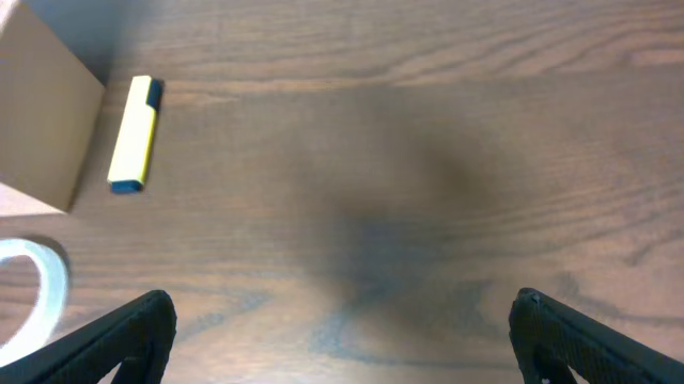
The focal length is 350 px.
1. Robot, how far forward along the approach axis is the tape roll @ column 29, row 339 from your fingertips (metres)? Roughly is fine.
Close to 0.10 m.
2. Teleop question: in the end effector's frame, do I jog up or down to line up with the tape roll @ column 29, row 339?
Move the gripper down.
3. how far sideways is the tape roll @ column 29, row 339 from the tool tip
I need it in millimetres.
Maybe 220 mm to the left.
